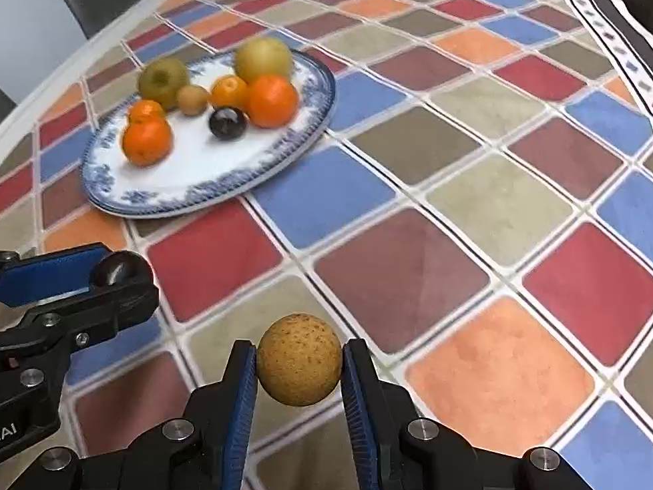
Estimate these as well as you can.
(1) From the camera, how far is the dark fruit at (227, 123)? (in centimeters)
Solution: 28.6 centimeters
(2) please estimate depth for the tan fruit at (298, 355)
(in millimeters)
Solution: 109 millimeters
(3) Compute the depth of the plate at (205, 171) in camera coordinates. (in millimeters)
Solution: 279 millimeters
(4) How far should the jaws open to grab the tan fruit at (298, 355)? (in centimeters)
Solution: 2.4 centimeters
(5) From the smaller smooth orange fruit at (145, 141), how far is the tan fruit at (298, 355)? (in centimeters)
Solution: 23.2 centimeters
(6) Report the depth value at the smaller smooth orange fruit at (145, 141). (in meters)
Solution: 0.283 meters
